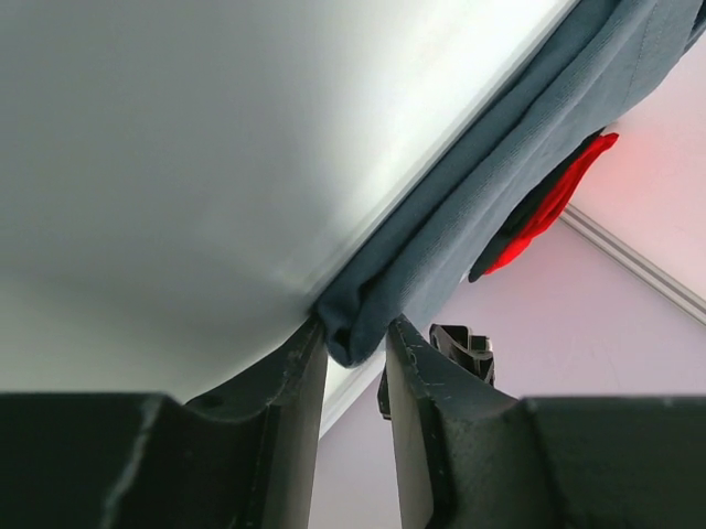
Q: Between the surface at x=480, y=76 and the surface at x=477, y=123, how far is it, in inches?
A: 0.8
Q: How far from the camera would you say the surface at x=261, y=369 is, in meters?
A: 0.093
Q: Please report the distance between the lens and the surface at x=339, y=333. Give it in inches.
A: 5.6
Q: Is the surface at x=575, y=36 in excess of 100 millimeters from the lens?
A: Yes
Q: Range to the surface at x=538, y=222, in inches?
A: 22.9
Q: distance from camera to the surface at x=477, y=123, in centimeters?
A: 13.9
